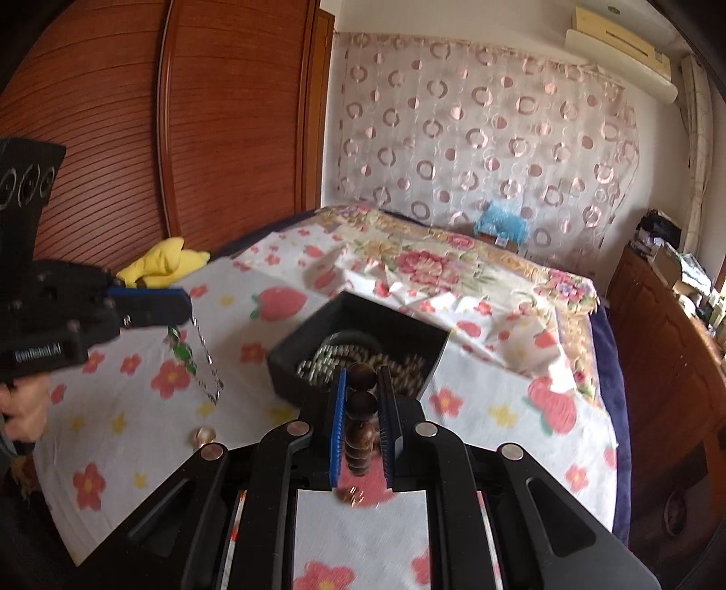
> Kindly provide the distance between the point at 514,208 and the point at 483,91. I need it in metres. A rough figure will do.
0.88 m
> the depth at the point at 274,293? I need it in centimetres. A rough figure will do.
40 cm
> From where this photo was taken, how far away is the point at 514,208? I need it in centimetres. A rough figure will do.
169 cm
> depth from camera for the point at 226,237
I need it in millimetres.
1022 mm
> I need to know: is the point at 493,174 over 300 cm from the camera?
no
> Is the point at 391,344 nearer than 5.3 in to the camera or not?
no
